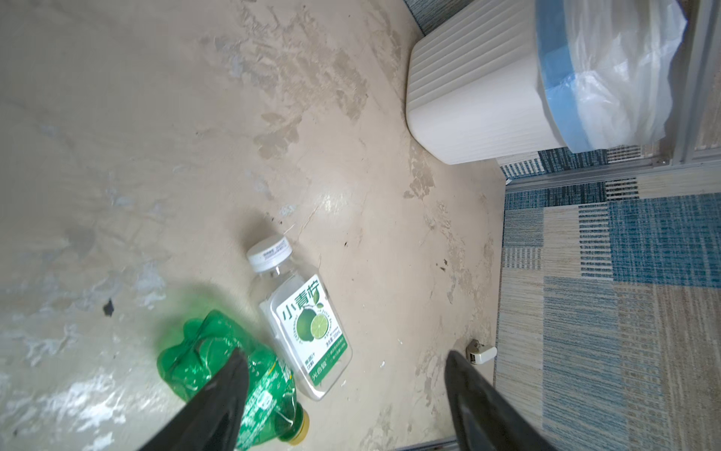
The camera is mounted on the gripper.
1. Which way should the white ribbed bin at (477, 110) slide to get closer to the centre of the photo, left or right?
Left
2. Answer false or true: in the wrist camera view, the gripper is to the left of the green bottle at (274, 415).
False
